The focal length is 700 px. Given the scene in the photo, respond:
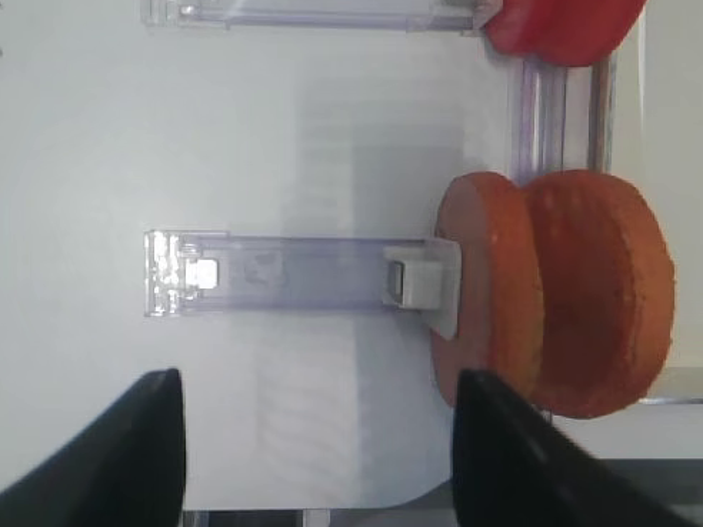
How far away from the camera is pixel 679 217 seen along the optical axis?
0.341 metres

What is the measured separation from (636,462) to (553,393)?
11.1 cm

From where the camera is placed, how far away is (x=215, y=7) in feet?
0.995

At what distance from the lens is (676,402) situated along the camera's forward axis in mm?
329

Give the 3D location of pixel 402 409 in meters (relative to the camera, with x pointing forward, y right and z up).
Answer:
(0.336, 0.024, -0.069)

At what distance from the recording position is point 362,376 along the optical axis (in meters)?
0.331

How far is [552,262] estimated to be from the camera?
277 mm

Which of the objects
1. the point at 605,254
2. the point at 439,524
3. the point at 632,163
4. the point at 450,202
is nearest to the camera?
the point at 605,254

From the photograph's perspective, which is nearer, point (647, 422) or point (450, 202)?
point (450, 202)

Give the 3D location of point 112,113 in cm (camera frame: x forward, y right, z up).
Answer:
(30.3, -10.6, 6.6)

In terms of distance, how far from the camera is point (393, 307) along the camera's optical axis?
1.074ft

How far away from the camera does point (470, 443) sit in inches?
4.32

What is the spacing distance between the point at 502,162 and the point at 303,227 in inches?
3.82

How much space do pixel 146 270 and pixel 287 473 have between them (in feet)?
0.379

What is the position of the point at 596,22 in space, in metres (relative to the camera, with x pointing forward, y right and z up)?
(0.258, 0.089, 0.088)

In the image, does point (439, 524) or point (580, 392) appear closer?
point (580, 392)

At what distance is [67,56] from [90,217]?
0.071m

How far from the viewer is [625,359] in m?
0.245

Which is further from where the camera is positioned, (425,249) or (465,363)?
(425,249)

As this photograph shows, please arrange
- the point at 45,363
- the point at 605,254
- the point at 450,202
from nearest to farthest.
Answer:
1. the point at 605,254
2. the point at 450,202
3. the point at 45,363

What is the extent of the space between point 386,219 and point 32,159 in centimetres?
16.0

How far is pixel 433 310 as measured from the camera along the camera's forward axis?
0.971 ft

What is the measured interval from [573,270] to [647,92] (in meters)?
0.120
